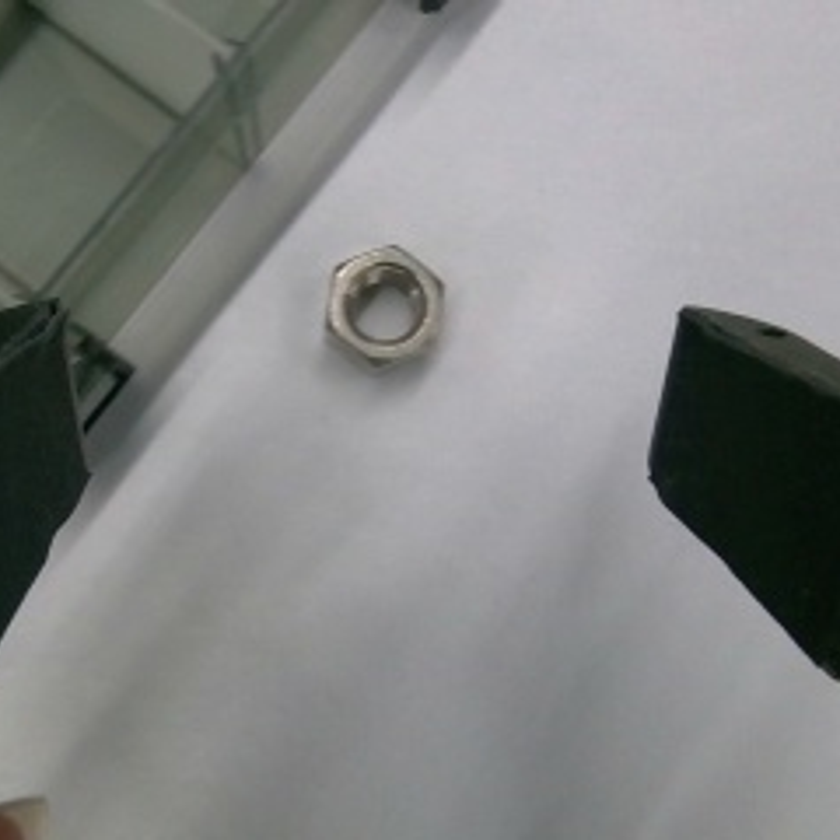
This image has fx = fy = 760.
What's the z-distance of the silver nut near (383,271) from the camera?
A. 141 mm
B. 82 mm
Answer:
A.
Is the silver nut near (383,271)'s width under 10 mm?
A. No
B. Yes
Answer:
A.
